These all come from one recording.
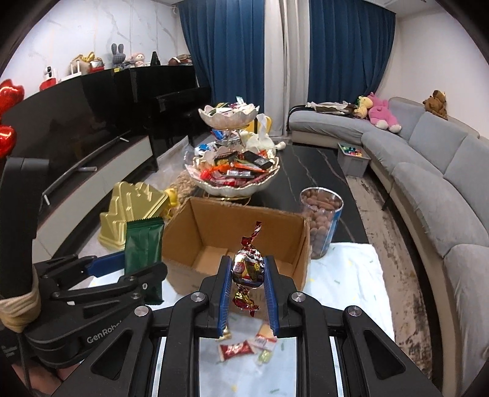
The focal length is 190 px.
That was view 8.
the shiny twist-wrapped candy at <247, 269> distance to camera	111 millimeters.
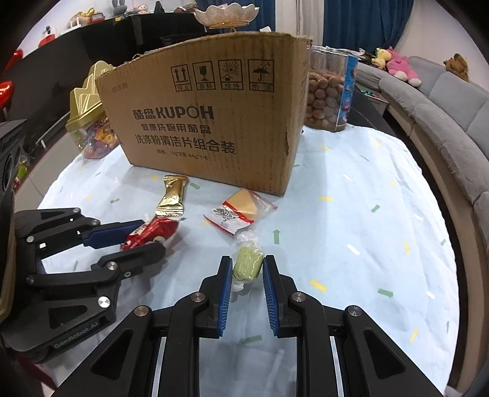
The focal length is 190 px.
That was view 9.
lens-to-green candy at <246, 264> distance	118 millimeters.
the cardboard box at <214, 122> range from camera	143 millimeters.
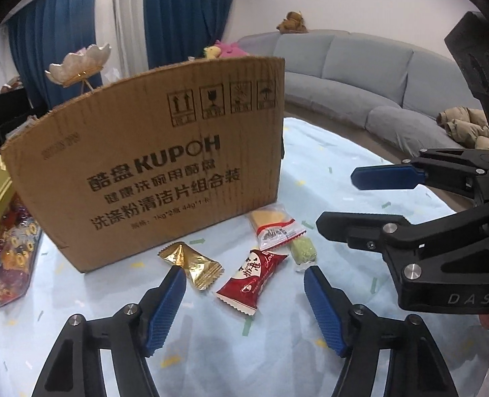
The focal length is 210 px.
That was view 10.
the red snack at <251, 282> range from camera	138 millimeters.
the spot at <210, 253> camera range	180 millimeters.
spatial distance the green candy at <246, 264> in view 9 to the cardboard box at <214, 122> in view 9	114 millimeters.
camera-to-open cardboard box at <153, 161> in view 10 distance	137 millimeters.
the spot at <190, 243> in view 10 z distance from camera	189 millimeters.
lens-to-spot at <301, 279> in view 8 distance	234 millimeters.
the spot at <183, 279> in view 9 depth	143 millimeters.
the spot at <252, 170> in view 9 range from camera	175 millimeters.
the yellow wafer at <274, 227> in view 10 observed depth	188 millimeters.
